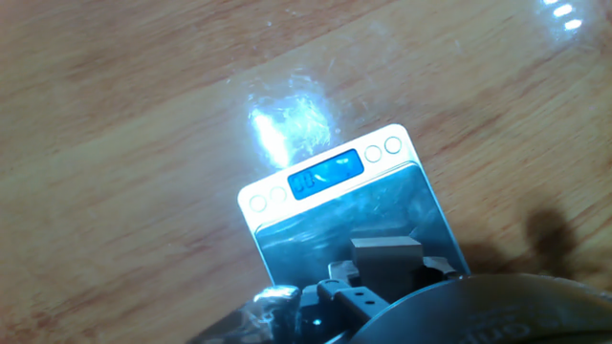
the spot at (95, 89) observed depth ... 26 centimetres
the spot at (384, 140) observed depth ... 25 centimetres
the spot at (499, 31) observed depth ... 26 centimetres
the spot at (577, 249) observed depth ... 25 centimetres
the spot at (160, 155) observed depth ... 26 centimetres
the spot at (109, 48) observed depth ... 26 centimetres
